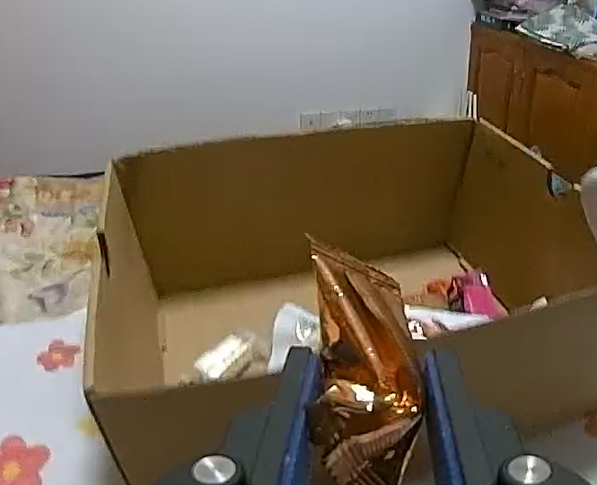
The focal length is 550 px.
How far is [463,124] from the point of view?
448 millimetres

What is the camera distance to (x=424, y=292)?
1.452 feet

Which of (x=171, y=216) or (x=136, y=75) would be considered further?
(x=136, y=75)

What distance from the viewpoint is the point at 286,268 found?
47.2cm

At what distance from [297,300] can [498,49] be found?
76.80 inches

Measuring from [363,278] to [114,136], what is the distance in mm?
2092

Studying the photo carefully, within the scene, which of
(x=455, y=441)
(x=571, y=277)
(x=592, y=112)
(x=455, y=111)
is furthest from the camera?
(x=455, y=111)

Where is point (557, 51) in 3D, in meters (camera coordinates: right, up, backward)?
(0.888, 0.669, -1.688)

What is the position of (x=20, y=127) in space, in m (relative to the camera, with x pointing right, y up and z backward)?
(-1.094, 0.425, -1.918)

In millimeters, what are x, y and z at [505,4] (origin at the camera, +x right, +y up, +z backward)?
(797, 941, -1920)

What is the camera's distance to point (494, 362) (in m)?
0.246

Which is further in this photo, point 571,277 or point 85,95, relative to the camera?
point 85,95

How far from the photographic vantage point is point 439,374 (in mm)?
107

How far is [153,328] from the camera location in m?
0.390

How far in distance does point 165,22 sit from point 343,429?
6.661 ft

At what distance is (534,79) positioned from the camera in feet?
6.048

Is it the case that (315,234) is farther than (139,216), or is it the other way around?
(315,234)

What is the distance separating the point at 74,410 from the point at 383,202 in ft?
0.976

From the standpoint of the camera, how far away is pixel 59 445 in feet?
1.050

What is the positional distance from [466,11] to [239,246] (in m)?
2.103

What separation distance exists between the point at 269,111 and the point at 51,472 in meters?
1.987

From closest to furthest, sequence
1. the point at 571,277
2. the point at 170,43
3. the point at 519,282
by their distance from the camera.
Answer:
the point at 571,277, the point at 519,282, the point at 170,43

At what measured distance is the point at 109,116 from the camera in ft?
6.579
